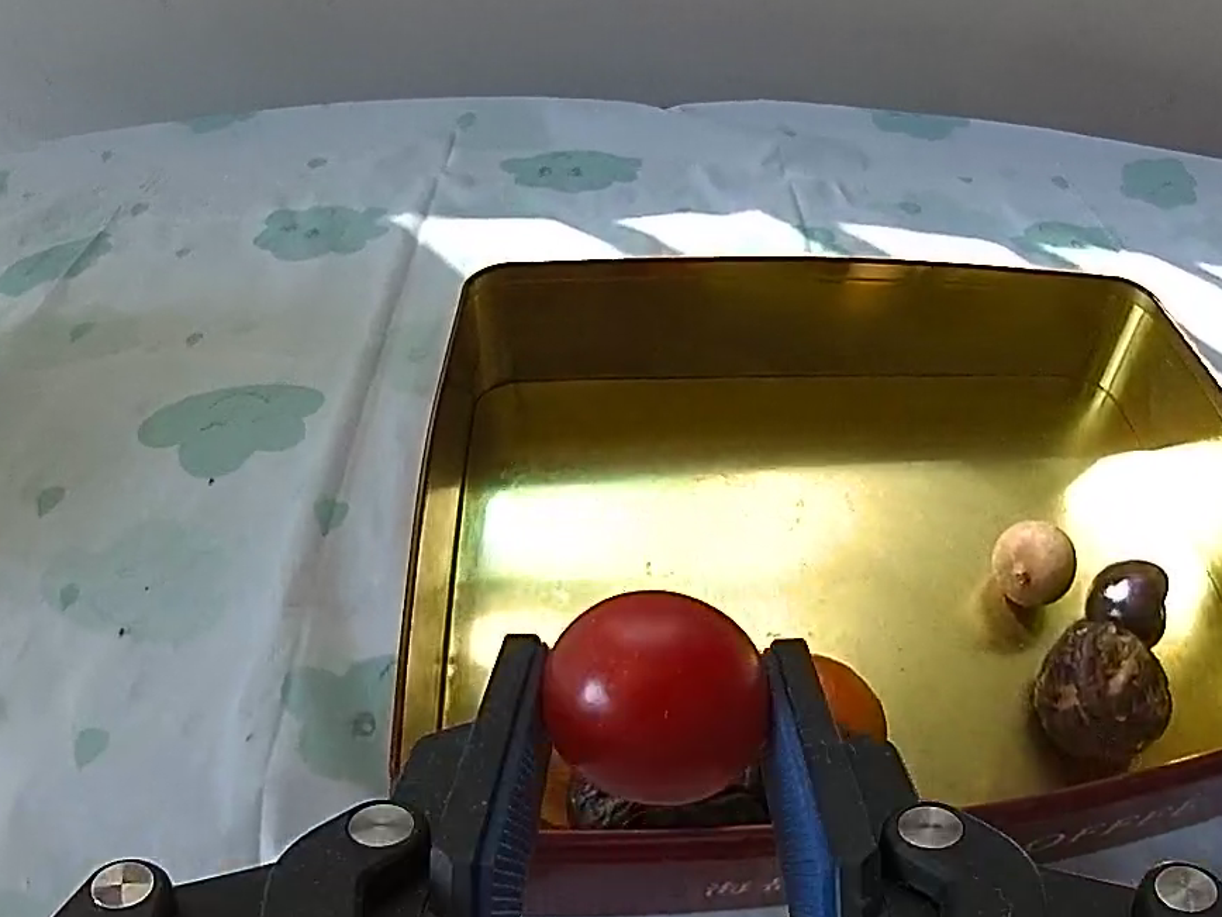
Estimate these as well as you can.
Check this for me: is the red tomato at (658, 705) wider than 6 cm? No
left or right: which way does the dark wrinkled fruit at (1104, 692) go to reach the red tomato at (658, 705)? Left
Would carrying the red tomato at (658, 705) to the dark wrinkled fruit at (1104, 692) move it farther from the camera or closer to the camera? Farther
